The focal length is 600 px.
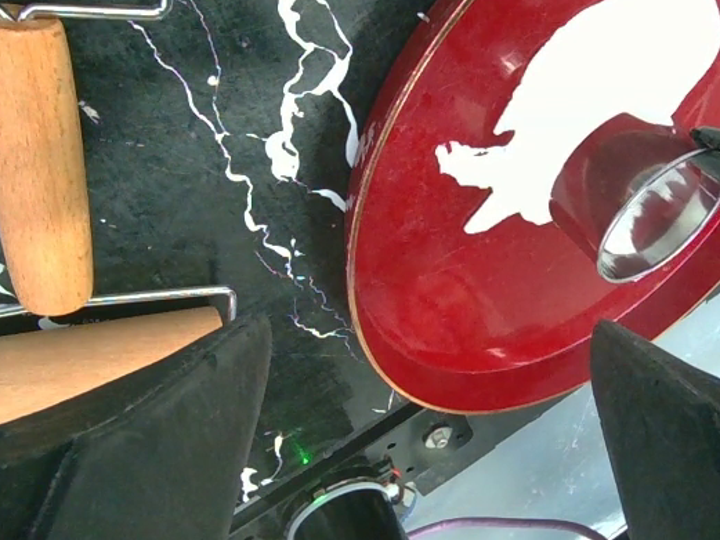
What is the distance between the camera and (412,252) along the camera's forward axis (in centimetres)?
27.6

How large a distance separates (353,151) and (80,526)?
179mm

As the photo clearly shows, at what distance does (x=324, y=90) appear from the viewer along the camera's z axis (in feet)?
0.702

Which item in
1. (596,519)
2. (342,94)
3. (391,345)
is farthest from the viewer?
(596,519)

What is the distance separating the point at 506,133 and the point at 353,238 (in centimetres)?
8.6

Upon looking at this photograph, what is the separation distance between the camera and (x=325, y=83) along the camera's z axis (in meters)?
0.212

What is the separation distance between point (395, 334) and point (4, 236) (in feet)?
0.585

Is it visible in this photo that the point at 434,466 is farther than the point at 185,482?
Yes

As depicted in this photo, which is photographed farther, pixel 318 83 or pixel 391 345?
pixel 391 345

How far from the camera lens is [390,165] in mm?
240

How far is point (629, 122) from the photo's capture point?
260 millimetres

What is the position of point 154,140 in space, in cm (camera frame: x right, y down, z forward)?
(-6.6, -4.2, 20.3)

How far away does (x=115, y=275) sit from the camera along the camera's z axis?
0.750 feet

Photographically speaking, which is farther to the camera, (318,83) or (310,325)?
(310,325)

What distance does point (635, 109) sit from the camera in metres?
0.271

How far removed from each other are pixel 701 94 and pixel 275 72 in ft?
0.726

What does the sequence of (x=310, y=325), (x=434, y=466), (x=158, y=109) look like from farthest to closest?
(x=434, y=466), (x=310, y=325), (x=158, y=109)

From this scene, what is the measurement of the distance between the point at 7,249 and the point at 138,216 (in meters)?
0.043

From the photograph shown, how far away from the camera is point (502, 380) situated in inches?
14.33

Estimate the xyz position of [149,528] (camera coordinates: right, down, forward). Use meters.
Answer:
(-0.031, 0.038, 0.093)

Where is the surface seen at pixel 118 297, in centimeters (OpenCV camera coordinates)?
(-8.8, 1.0, 23.4)

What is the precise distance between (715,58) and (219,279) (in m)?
0.257

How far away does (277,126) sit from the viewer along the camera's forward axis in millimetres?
216
